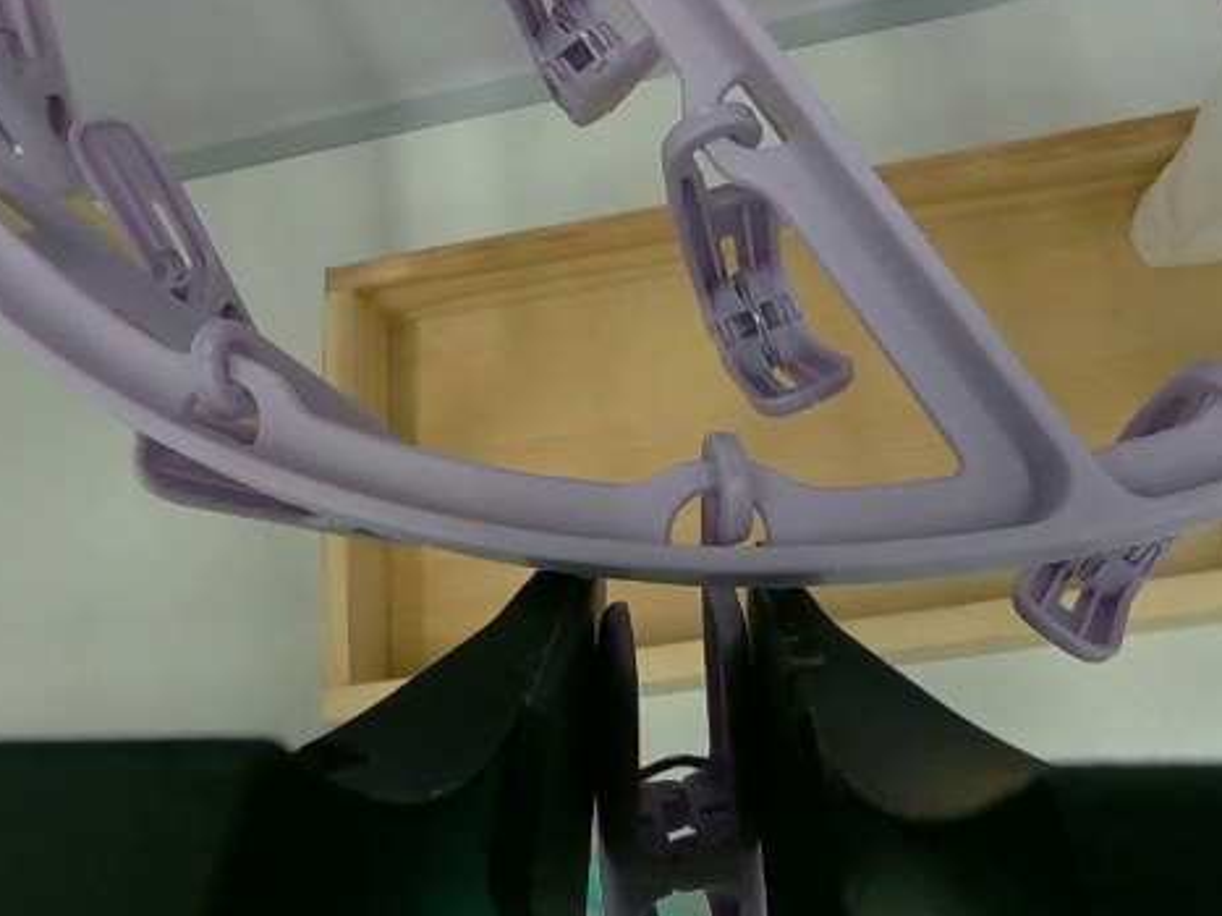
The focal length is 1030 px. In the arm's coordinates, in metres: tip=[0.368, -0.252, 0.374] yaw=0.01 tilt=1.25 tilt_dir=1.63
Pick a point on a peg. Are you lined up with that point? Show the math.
Peg: at (652, 880)
Spot straight below the gripper: (671, 567)
Error right in the picture ~ 0.001 m
Error up in the picture ~ -0.041 m
Picture right, in the arm's axes = (cos(yaw), sin(yaw)) = (cos(0.01), sin(0.01)) = (1.000, 0.010)
Picture up, in the arm's axes = (-sin(yaw), cos(yaw)) = (-0.010, 1.000)
Move = error right * picture right + error up * picture up = 0.001 * (1.000, 0.010) + (-0.041) * (-0.010, 1.000) = (0.001, -0.041) m
Target = tip + move = (0.368, -0.252) + (0.001, -0.041) = (0.369, -0.293) m
Distance to move = sqrt(0.001**2 + (-0.041)**2) = 0.041 m
Lined up (within 0.02 m)? 0.041 >= 0.02, so no
